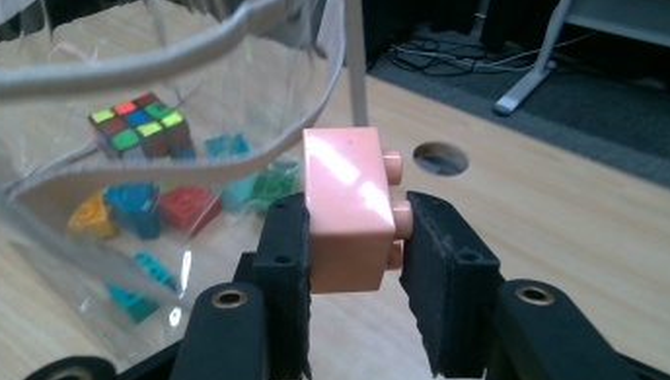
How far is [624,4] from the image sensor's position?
5.108ft

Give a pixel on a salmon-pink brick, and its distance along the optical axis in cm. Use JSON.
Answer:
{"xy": [349, 205], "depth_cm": 9.6}

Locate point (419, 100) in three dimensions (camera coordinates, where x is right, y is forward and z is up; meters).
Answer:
(0.090, 0.459, 0.096)

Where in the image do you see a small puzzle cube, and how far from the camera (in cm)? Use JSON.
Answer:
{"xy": [141, 125], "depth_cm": 30.9}

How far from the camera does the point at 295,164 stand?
1.111 feet

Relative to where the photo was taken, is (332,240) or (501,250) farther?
(501,250)

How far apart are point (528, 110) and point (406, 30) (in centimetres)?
70.1

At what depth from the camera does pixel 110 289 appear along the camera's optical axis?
0.26 m

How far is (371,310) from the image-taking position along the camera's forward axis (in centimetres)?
27.2

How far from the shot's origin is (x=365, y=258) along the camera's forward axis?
96 millimetres

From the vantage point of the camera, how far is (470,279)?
71mm

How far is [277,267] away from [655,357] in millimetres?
289

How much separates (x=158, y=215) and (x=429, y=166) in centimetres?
23.1

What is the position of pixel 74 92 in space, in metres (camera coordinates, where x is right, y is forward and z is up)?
(-0.066, 0.106, 0.025)

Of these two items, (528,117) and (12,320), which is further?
(528,117)

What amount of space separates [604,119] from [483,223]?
1.60 meters

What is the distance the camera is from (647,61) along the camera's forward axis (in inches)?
70.72

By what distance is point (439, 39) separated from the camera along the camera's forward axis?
6.705 feet

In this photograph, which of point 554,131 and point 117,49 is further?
point 554,131
